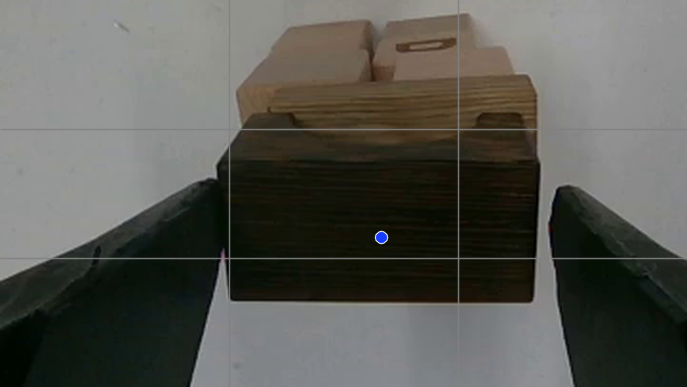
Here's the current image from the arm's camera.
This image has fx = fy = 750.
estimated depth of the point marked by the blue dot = 13.9 centimeters
